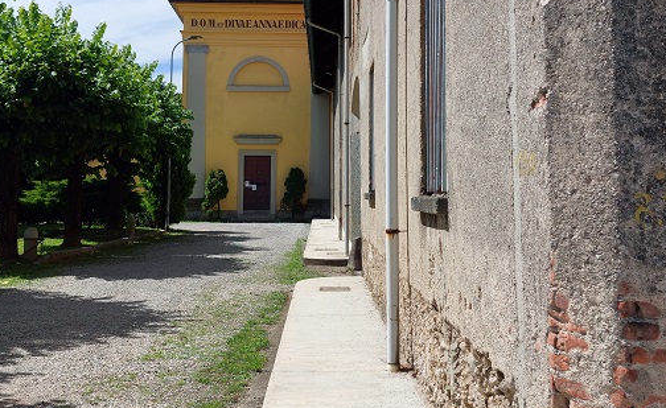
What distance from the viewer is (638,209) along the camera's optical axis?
249 centimetres

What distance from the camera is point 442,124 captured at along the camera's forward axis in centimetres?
499

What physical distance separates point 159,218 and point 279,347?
24031mm

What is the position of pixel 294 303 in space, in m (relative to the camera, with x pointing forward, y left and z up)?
(10.41, 0.50, -1.26)

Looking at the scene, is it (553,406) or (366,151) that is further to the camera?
(366,151)

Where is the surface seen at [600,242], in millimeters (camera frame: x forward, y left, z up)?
(2516, -803, -115)

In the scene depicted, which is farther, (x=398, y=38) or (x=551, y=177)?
(x=398, y=38)

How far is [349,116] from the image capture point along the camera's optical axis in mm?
16718

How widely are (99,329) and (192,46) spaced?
32.1 meters

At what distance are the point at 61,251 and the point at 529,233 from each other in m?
16.4

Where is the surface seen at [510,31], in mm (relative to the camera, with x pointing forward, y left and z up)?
(3124, -667, 652)

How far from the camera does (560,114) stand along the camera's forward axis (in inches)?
104

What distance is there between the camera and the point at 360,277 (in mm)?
13088

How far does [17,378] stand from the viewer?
6.70 metres

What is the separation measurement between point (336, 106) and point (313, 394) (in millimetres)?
21458

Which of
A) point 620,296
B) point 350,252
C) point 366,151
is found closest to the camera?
point 620,296

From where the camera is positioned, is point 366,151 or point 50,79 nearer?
point 366,151

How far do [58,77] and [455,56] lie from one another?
13809mm

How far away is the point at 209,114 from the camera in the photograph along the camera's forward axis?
3996 cm

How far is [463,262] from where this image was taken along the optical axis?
13.6 feet

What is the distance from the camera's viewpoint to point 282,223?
3684 centimetres

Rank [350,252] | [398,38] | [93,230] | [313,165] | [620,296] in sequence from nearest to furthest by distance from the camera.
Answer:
1. [620,296]
2. [398,38]
3. [350,252]
4. [93,230]
5. [313,165]

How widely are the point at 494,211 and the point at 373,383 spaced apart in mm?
2903
